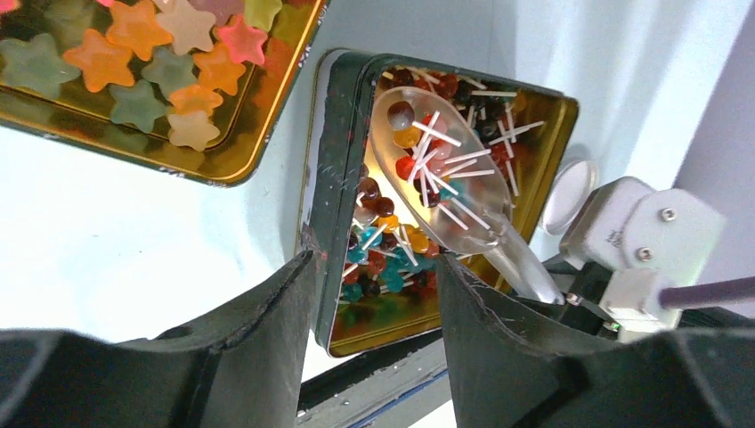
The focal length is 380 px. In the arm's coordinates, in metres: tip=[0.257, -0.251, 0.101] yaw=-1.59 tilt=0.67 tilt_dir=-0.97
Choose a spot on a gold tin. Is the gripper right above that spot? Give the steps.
Gold tin: pixel (331, 178)
Going straight down, the gripper lands at: (284, 176)
Gap right in the picture ~ 0.015 m
Gap up in the picture ~ 0.007 m
Picture right, in the arm's axes = (cos(yaw), sin(yaw)) = (cos(-1.59), sin(-1.59)) = (-0.019, -1.000)
Picture up, in the arm's axes = (-sin(yaw), cos(yaw)) = (1.000, -0.019)
Move = gap right * picture right + gap up * picture up = 0.015 * (-0.019, -1.000) + 0.007 * (1.000, -0.019) = (0.007, -0.015) m
New position = tip + move = (0.257, -0.251) + (0.007, -0.015) = (0.264, -0.266) m
Length of the move = sqrt(0.007**2 + (-0.015)**2) = 0.017 m
Lined up (within 0.02 m)? 0.017 < 0.02, so yes
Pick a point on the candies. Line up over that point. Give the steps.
Candies: pixel (385, 260)
Going straight down, the gripper lands at: (284, 176)
Gap right in the picture ~ 0.061 m
Gap up in the picture ~ -0.077 m
Picture right, in the arm's axes = (cos(yaw), sin(yaw)) = (cos(-1.59), sin(-1.59)) = (-0.019, -1.000)
Picture up, in the arm's axes = (-sin(yaw), cos(yaw)) = (1.000, -0.019)
Move = gap right * picture right + gap up * picture up = 0.061 * (-0.019, -1.000) + (-0.077) * (1.000, -0.019) = (-0.078, -0.060) m
New position = tip + move = (0.257, -0.251) + (-0.078, -0.060) = (0.179, -0.311) m
Length of the move = sqrt((-0.078)**2 + (-0.060)**2) = 0.098 m
Lined up before moving (within 0.02 m)? 0.098 >= 0.02, so no
